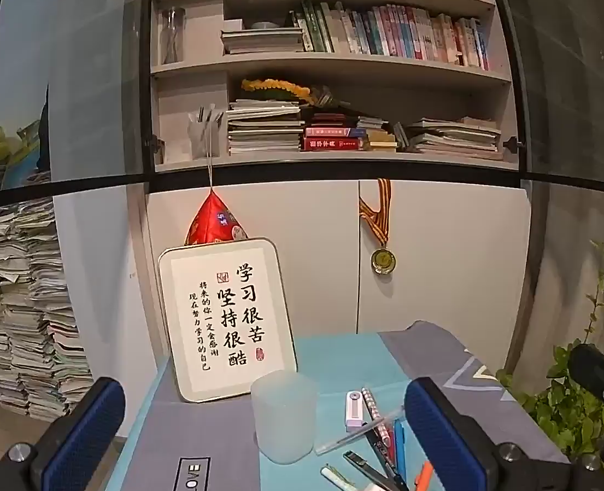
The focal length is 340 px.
Query: I need to know if the spot at (x=124, y=142) is closer than 300 millimeters to the camera. Answer in JSON.
Result: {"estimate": false}
Query: Would you say the spot at (x=131, y=163) sits under 500 millimeters away from the camera? Answer in JSON.
Result: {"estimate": false}
Query: What is the depth value of the spot at (x=521, y=76) (millimetres)? Answer in JSON.
Result: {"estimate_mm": 731}
Query: How far back from the lens is the spot at (x=367, y=269) (millimetres)? Answer in JSON.
Result: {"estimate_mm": 823}
Query: Range to the spot at (x=30, y=81) (millimetres)? Answer in JSON.
Result: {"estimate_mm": 889}
Query: 610 millimeters — is the spot at (x=274, y=441) closer than that to the camera? Answer in JSON.
Result: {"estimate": true}
